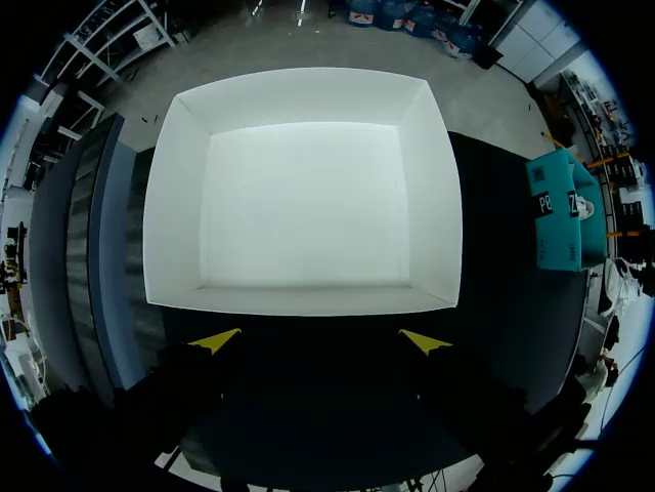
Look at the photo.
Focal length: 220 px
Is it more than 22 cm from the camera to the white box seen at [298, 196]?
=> yes
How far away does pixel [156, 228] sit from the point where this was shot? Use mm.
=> Estimated at 222 mm.
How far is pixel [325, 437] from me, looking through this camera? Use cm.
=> 34.4 cm, roughly.
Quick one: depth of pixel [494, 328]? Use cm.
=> Somewhere near 35.3 cm.
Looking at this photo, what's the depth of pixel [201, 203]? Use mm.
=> Pixel [201, 203] sits about 342 mm away.
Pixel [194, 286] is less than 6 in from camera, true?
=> no
